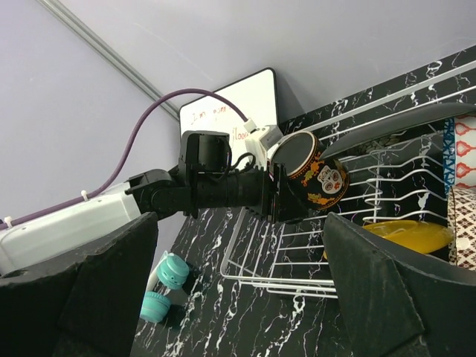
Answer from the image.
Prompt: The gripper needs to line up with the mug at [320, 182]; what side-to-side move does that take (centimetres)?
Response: right by 13.2 centimetres

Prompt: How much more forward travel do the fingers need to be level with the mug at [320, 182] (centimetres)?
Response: 22.5 centimetres

